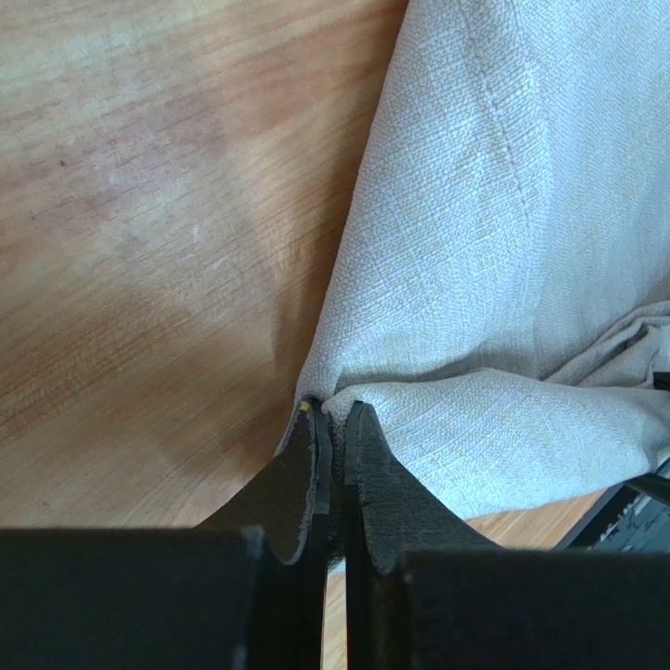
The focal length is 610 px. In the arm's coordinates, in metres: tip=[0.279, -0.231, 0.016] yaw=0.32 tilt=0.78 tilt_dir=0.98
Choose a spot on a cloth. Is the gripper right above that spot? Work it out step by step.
Cloth: at (530, 277)
Spot straight below the gripper: (317, 402)
Gap right in the image ≈ 0.079 m
Gap up in the image ≈ 0.019 m
Image right, in the arm's axes = (cos(yaw), sin(yaw)) = (cos(0.32), sin(0.32)) = (0.949, 0.315)
Image up, in the arm's axes = (-sin(yaw), cos(yaw)) = (-0.315, 0.949)
Move = gap right · image right + gap up · image up = 0.079 · (0.949, 0.315) + 0.019 · (-0.315, 0.949) = (0.069, 0.043) m
New position = tip + move = (0.279, -0.231) + (0.069, 0.043) = (0.348, -0.188) m
Length of the move = √(0.069² + 0.043²) = 0.081 m
Lined up (within 0.02 m)? 0.081 ≥ 0.02, so no
